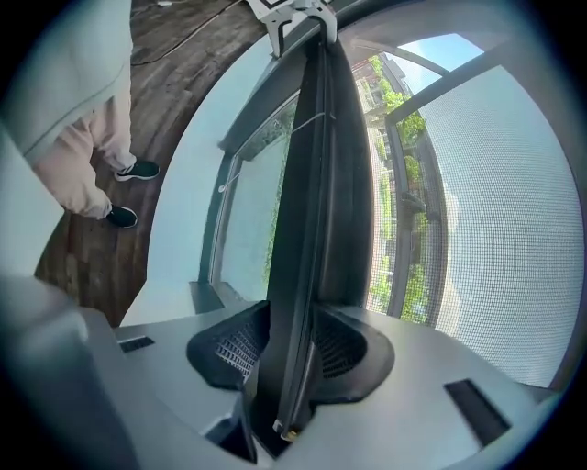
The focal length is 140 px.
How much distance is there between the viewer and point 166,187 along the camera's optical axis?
604mm

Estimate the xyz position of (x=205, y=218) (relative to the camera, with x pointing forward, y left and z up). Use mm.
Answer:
(768, 518, 85)

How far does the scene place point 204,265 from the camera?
0.756 metres

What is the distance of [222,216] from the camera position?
812 millimetres

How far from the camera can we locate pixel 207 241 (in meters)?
0.776

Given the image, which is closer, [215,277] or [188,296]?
[188,296]

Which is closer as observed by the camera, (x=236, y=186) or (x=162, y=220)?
(x=162, y=220)

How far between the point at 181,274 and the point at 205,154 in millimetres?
744

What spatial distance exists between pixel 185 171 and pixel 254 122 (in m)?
0.487

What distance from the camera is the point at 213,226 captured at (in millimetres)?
798

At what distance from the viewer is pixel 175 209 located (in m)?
0.648

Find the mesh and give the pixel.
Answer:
(515, 229)

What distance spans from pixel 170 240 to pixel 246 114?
2.513 feet

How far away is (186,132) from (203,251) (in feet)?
2.471

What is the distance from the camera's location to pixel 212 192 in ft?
2.583

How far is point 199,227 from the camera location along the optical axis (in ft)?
2.441

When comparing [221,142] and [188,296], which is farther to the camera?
[221,142]

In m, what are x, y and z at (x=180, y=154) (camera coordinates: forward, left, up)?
(0.633, 0.659, 0.466)
